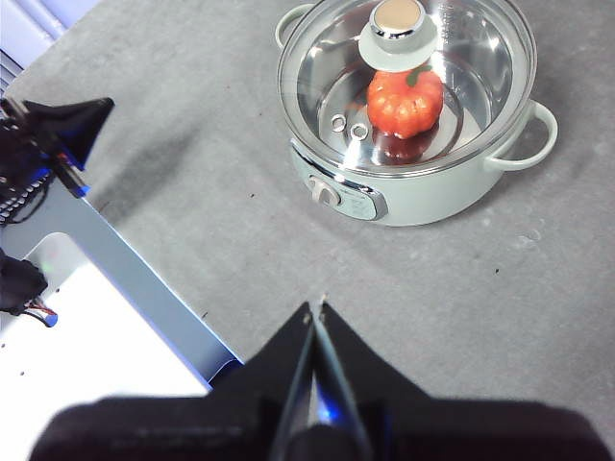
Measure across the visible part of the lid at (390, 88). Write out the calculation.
Real size ≈ 22.9 cm
Opposite edges: (279, 88), (529, 88)
Size in pixels = 529 − 279 = 250 px
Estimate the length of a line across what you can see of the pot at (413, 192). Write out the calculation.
Real size ≈ 22.9 cm
Opposite edges: (286, 118), (539, 102)
Size in pixels = √((539 − 286)² + (118 − 102)²) = 254 px
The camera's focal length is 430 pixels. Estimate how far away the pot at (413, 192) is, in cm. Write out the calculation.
Distance = focal length × real size ÷ size in pixels = 430 × 22.9 ÷ 254 = 38.8 cm
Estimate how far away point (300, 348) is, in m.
0.10
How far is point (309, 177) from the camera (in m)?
0.43
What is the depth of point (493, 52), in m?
0.43
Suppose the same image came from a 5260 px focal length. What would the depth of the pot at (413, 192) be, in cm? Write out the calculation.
Distance = focal length × real size ÷ size in pixels = 5260 × 22.9 ÷ 254 = 474.2 cm
